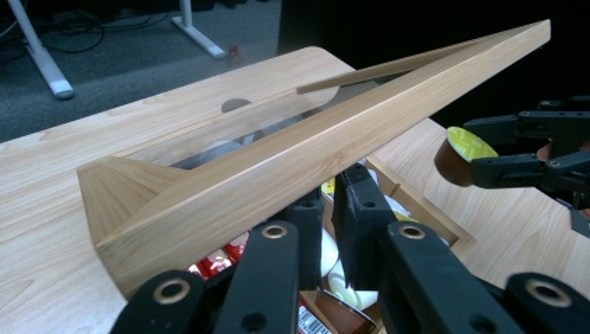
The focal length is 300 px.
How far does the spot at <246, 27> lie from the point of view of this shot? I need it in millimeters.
That's 2062 mm.
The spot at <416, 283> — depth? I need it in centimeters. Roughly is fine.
The camera is 5 cm from the spot at <416, 283>.
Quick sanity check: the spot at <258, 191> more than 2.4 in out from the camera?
Yes
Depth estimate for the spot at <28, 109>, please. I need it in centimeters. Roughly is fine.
Roughly 124 cm.
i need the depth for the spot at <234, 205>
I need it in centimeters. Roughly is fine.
Its depth is about 7 cm.
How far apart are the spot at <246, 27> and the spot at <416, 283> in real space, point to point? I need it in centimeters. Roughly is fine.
Around 226 cm, point to point.
